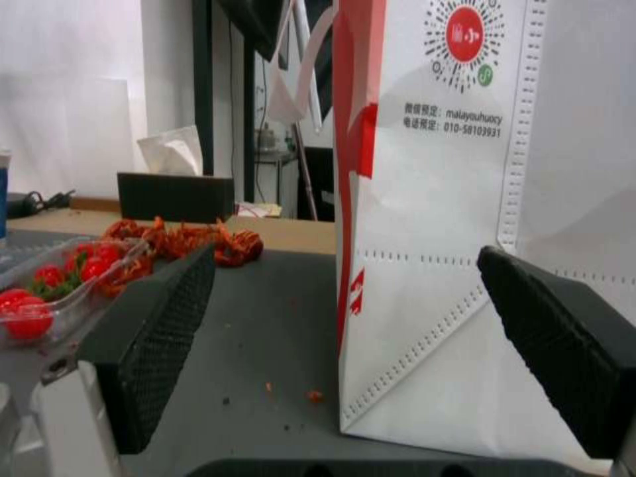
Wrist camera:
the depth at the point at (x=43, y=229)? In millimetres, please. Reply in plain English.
About 600mm.
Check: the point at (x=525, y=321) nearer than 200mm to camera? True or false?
True
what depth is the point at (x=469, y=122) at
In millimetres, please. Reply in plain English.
Roughly 180mm from the viewpoint.
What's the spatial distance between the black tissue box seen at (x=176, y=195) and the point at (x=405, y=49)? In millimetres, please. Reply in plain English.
Around 646mm, point to point.
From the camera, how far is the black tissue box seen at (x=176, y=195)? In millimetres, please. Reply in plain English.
The black tissue box seen at (x=176, y=195) sits about 710mm away.
